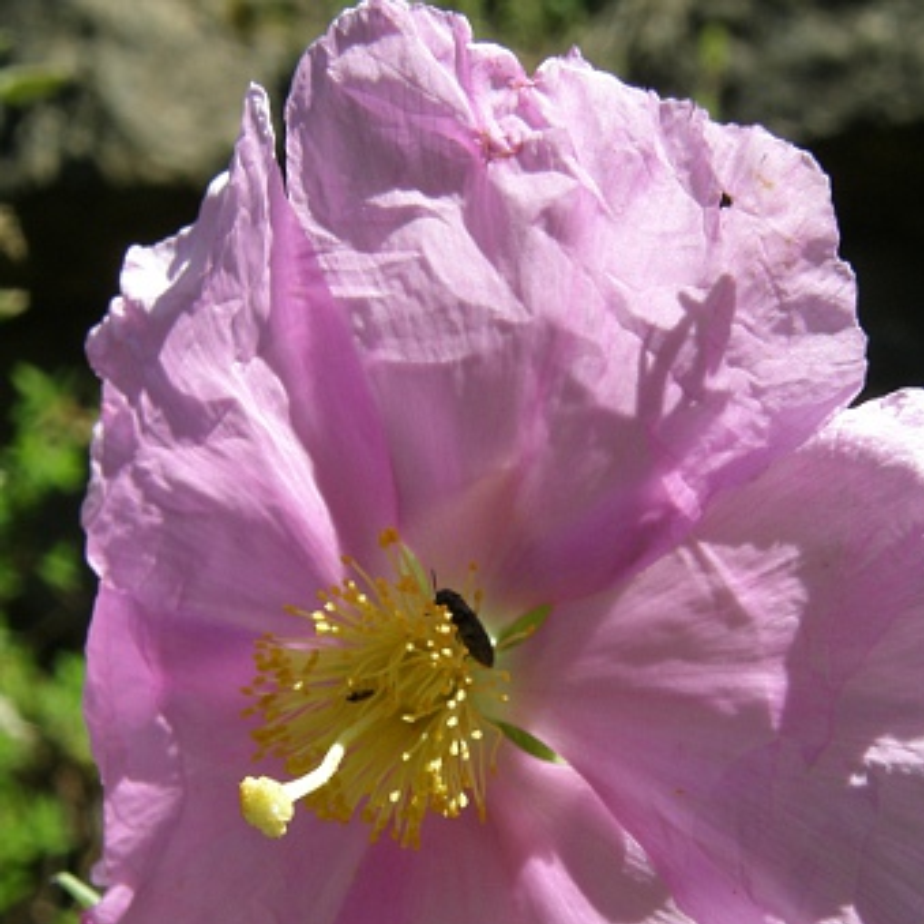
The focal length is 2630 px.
Between pixel (x=243, y=456) and the crinkled petal near (x=854, y=726), how far is it, in mm? Tell me briefly.
Straight line: 39 mm.

How far does the crinkled petal near (x=854, y=726) lie from the point of view of this shot, in mm? Tell me briefly.
I'd estimate 149 mm.

Judging from the image, how far is the fly on stamen near (x=467, y=625) from the flower center near (x=377, y=704), in mm? Tell me briefly.
approx 7 mm

How far is the flower center from me, looking through this camera, in mm? Tell me briefly.
About 162 mm.

What's the as-the-crow-flies distance from pixel (x=731, y=568) to pixel (x=568, y=630), in mm? Tell me briefly.
About 14 mm apart.

